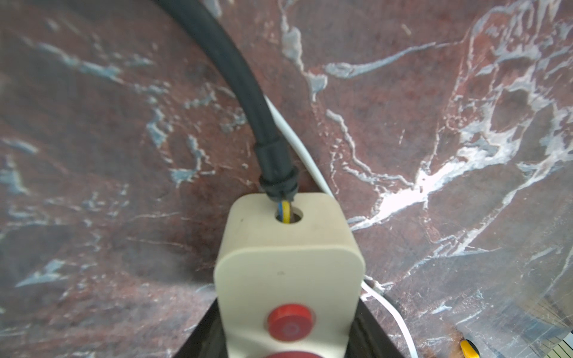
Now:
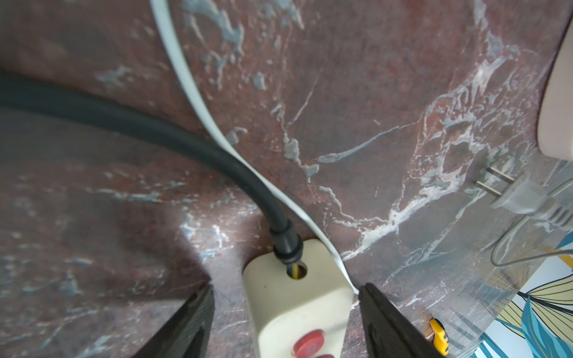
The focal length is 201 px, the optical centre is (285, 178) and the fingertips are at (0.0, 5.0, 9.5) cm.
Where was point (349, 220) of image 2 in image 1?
[364, 171]
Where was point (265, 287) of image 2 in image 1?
[241, 221]
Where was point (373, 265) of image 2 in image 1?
[393, 245]
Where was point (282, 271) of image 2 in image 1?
[270, 212]
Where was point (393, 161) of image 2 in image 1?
[425, 96]
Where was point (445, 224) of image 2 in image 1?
[488, 209]
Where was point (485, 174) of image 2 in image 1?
[546, 146]
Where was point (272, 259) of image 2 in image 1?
[263, 198]
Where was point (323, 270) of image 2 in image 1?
[323, 223]
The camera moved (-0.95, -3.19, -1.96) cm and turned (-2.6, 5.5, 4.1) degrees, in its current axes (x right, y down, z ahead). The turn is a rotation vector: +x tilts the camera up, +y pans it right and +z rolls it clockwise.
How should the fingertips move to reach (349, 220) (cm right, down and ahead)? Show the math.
Same point in image 1: (364, 171)
Lens distortion: small
With the camera's turn undone = (364, 171) rotated by (2.6, -5.5, -4.1) degrees = (342, 157)
Disparity in y = 157 - 220 = -63 px
Pixels from centre = 157 - 178 = -21 px
Depth = (focal length * move down - pixels from centre * move ahead) / disparity = (201 * (-3.19) - (-21) * (-1.96)) / (-63) = (-641.19 - 41.16) / (-63) = -682.35 / (-63) = 10.8 cm
Right of the camera ~ 3.4 cm
Down from the camera ~ 2.1 cm
From the fingertips = (right, down, depth) - fingertips = (3.4, 2.1, 10.8) - (0.0, 5.0, 9.5) = (3.4, -2.9, 1.3) cm
Would closing now pinch that exact spot? no
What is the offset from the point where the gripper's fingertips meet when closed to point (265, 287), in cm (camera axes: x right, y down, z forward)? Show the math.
Same point in image 1: (241, 221)
Lens distortion: small
With the camera's turn undone = (241, 221) rotated by (2.6, -5.5, -4.1) degrees = (224, 216)
Disparity in y = 216 - 287 = -71 px
Pixels from centre = 216 - 178 = 38 px
Depth = (focal length * move down - pixels from centre * move ahead) / disparity = (201 * (-3.19) - 38 * (-1.96)) / (-71) = (-641.19 - (-74.48)) / (-71) = -566.71 / (-71) = 8.0 cm
Right of the camera ~ -0.8 cm
Down from the camera ~ 4.1 cm
From the fingertips = (right, down, depth) - fingertips = (-0.8, 4.1, 8.0) - (0.0, 5.0, 9.5) = (-0.8, -0.9, -1.5) cm
Would closing now pinch that exact spot? maybe
